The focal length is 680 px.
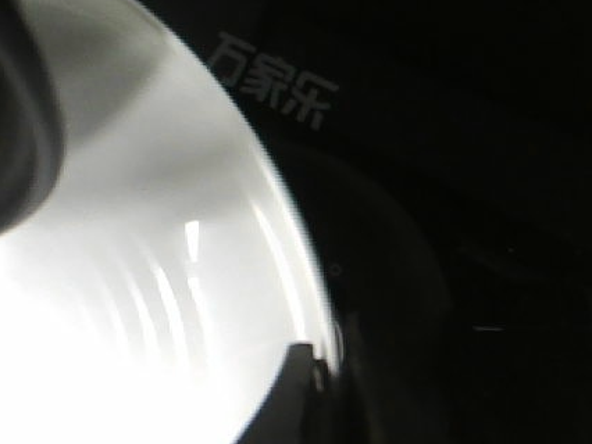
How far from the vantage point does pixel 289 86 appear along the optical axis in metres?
0.203

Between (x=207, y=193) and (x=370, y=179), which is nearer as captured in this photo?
(x=207, y=193)

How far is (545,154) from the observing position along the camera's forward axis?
0.586ft

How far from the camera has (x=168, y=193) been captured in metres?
0.140

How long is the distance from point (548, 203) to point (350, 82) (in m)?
0.065

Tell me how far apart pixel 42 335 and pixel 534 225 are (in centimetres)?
12.2

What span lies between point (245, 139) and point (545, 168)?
0.090 meters

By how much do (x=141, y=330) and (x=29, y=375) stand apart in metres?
0.029

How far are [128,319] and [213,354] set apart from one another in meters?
0.021

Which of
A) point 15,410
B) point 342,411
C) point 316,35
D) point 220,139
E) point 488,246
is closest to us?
point 342,411

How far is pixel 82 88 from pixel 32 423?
7.5 centimetres

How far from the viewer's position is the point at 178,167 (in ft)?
0.449

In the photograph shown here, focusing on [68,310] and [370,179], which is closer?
[68,310]

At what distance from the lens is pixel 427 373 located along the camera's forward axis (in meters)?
0.181

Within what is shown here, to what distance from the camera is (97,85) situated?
0.135 m

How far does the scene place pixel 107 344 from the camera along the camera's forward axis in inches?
5.90

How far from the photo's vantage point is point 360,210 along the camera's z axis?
19.1cm

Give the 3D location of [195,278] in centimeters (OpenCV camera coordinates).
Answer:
(-2.1, 1.1, 14.1)

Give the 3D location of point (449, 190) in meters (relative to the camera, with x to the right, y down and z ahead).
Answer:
(0.042, -0.009, 0.185)

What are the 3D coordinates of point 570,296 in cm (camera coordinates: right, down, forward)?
(7.0, 1.9, 17.3)

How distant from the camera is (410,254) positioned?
186 mm

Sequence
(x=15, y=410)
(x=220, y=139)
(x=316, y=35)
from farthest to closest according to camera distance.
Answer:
1. (x=316, y=35)
2. (x=15, y=410)
3. (x=220, y=139)

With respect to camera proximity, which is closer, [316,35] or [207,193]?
[207,193]
